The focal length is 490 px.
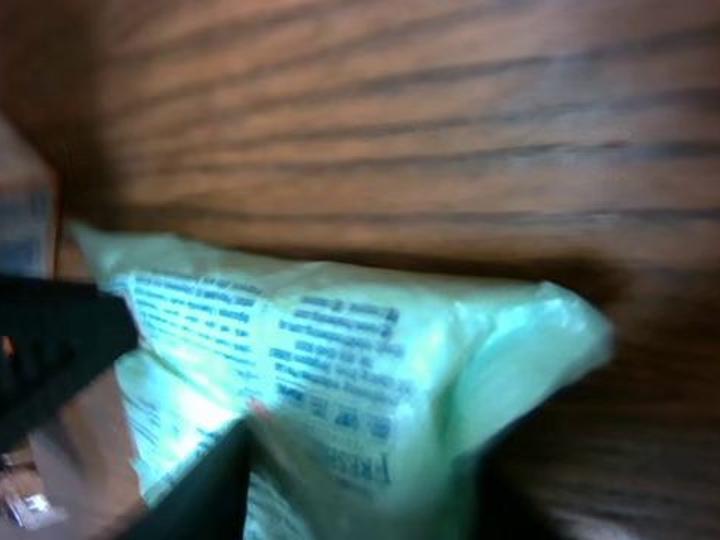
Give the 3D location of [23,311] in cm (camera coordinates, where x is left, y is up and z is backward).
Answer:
(7.2, -0.9, -10.2)

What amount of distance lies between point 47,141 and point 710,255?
0.15 m

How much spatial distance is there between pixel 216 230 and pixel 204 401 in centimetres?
3.7

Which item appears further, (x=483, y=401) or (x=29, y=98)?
(x=29, y=98)

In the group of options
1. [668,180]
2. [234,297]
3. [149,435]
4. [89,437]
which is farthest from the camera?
[89,437]

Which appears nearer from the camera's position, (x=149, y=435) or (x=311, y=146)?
(x=311, y=146)

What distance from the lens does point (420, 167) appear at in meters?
0.08

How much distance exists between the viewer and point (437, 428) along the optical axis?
6.4 centimetres

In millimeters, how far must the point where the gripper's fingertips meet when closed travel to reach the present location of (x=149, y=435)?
65

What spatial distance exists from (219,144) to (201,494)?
66 mm

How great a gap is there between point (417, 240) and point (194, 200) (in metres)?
0.06

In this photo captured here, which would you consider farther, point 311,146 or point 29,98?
point 29,98

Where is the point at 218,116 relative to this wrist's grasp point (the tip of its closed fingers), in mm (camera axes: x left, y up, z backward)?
(26, 65, -2)

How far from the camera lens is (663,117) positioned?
0.196 feet

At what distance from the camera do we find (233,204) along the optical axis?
0.339 feet

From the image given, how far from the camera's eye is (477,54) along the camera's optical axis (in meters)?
0.07

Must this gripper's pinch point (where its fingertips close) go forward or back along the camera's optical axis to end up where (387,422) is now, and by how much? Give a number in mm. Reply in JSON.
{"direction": "back", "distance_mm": 30}

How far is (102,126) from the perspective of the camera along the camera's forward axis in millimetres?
118

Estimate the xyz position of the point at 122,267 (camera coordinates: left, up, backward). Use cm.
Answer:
(6.0, 0.1, -12.0)

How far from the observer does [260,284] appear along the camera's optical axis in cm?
8.3

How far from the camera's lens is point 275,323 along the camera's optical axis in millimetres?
75

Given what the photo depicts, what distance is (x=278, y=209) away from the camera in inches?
3.83

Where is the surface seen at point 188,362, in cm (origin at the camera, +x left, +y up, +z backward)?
(3.6, -1.9, -10.0)

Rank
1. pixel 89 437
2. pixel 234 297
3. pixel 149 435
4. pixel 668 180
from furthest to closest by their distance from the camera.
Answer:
pixel 89 437
pixel 149 435
pixel 234 297
pixel 668 180

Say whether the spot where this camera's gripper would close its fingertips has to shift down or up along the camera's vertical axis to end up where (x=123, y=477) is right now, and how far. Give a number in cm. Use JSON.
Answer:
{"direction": "down", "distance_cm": 4.7}

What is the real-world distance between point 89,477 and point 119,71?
7.13 inches
